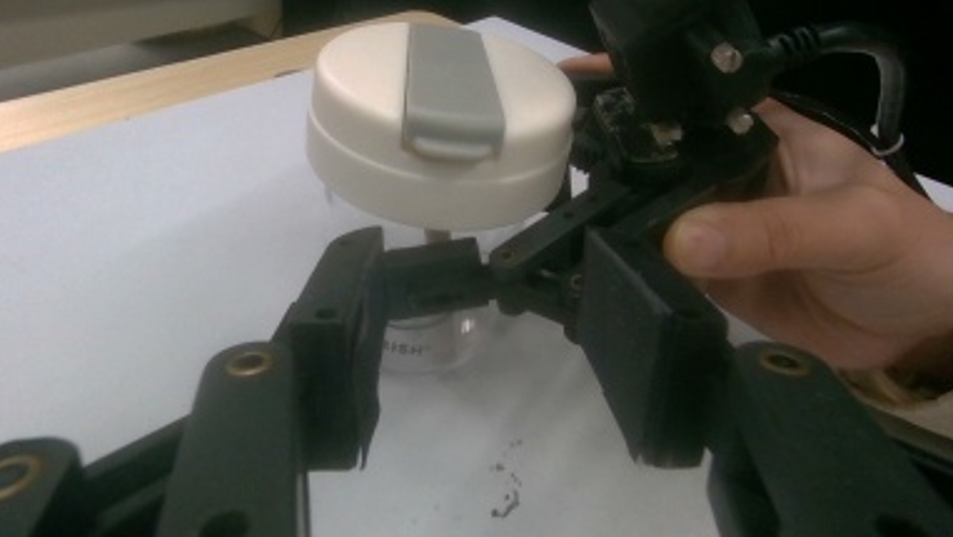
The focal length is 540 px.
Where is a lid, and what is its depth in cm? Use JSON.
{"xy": [440, 141], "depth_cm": 13.4}
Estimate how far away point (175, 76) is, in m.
0.427
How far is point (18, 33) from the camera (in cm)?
118.8
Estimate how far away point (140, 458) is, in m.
0.064
